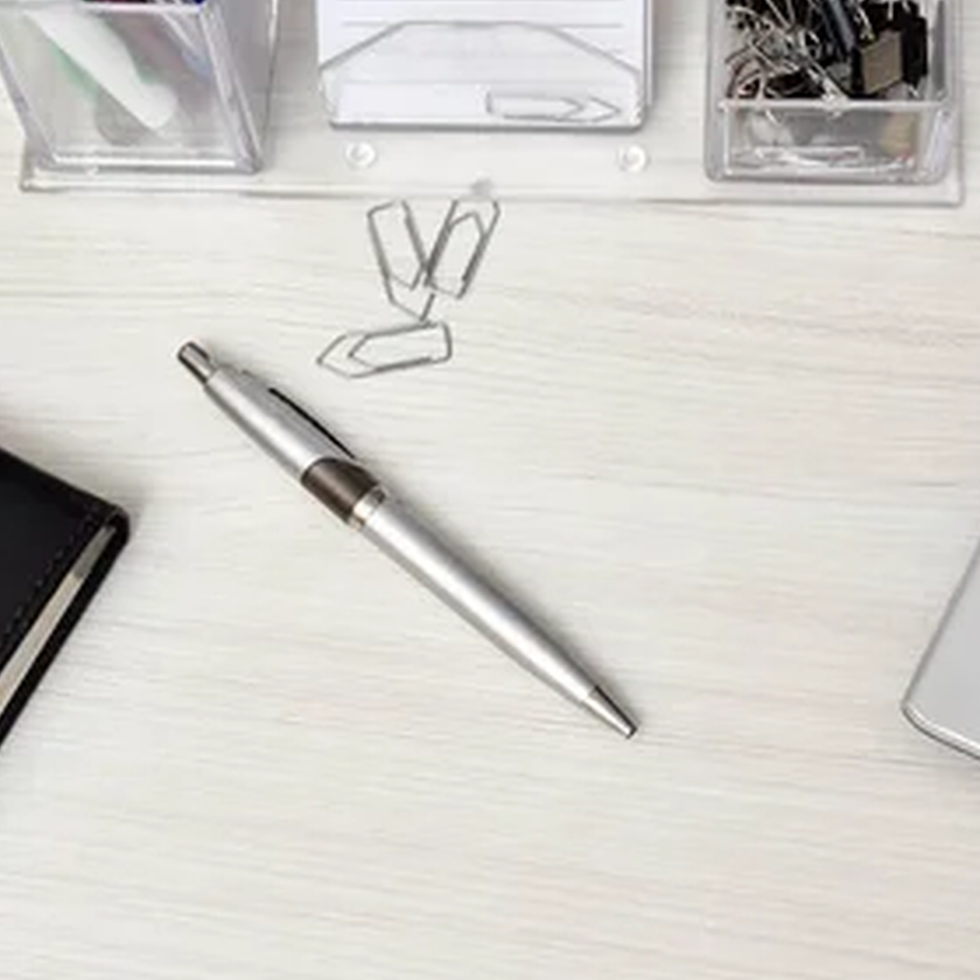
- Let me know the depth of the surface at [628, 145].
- 31.3 inches
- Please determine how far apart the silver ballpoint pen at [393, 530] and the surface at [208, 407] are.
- 2.2 inches
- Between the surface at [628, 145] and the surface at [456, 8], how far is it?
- 2.2 inches
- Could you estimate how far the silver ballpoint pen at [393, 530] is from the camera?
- 29.6 inches
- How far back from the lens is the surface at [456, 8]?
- 30.5 inches
